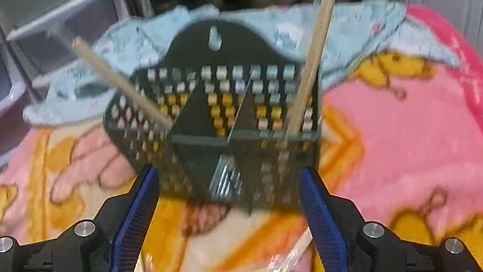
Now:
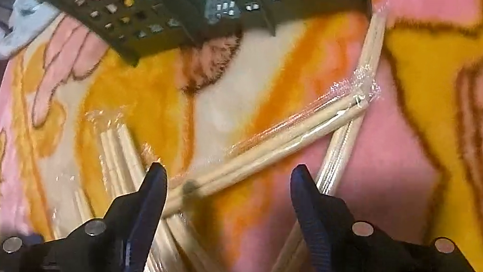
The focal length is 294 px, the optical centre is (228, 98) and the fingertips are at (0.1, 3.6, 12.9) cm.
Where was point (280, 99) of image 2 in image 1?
[241, 255]
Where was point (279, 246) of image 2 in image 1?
out of view
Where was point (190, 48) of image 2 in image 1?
[194, 205]
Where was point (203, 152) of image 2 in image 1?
out of view
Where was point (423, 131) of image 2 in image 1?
out of view
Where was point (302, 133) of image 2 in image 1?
out of view
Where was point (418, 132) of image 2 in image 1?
out of view
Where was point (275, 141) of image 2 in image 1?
out of view
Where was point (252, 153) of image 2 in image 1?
out of view
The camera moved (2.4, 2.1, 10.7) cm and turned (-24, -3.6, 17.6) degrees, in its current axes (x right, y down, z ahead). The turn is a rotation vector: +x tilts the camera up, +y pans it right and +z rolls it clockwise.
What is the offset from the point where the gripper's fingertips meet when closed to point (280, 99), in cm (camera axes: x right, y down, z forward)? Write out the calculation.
Match in image 1: (241, 255)
Lens distortion: too large to triangulate
Depth ≈ 15.2 cm
Right of the camera = (x - centre x) * depth / focal length = (280 - 228) * 15.2 / 294 = 2.7 cm
Down from the camera = (y - centre y) * depth / focal length = (99 - 98) * 15.2 / 294 = 0.1 cm
From the fingertips = (right, down, depth) - fingertips = (2.7, 0.1, 15.2) - (0.1, 3.6, 12.9) = (2.6, -3.5, 2.3) cm
Between the fingers? no
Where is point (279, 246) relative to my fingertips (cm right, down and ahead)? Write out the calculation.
Match in image 1: out of view, so can't triangulate
Depth ≈ 12.3 cm
Right of the camera ≈ 2.4 cm
Down from the camera ≈ 6.9 cm
From the fingertips = (right, down, depth) - fingertips = (2.4, 6.9, 12.3) - (0.1, 3.6, 12.9) = (2.3, 3.3, -0.6) cm
Between the fingers? no
